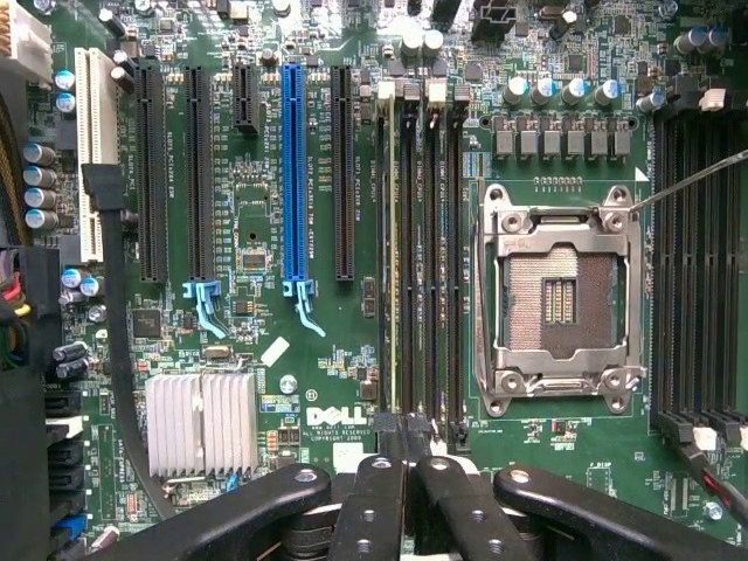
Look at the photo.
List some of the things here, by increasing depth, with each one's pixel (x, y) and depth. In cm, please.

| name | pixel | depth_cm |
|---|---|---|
| black flat cable | [104, 184] | 18.0 |
| silver cylindrical capacitor | [34, 153] | 19.1 |
| silver cylindrical capacitor | [33, 175] | 19.1 |
| blue expansion slot | [297, 283] | 19.1 |
| silver cylindrical capacitor | [35, 196] | 19.2 |
| silver cylindrical capacitor | [35, 219] | 19.2 |
| black expansion slot | [246, 92] | 19.2 |
| black expansion slot | [198, 140] | 19.2 |
| black expansion slot | [151, 164] | 19.3 |
| silver cylindrical capacitor | [91, 286] | 19.4 |
| silver cylindrical capacitor | [434, 40] | 19.5 |
| silver cylindrical capacitor | [74, 351] | 19.6 |
| black expansion slot | [341, 110] | 19.6 |
| silver cylindrical capacitor | [517, 87] | 19.7 |
| silver cylindrical capacitor | [574, 91] | 19.7 |
| silver cylindrical capacitor | [546, 88] | 19.8 |
| silver cylindrical capacitor | [607, 92] | 19.8 |
| silver cylindrical capacitor | [652, 102] | 19.9 |
| silver cylindrical capacitor | [694, 39] | 20.0 |
| green computer motherboard | [404, 152] | 20.2 |

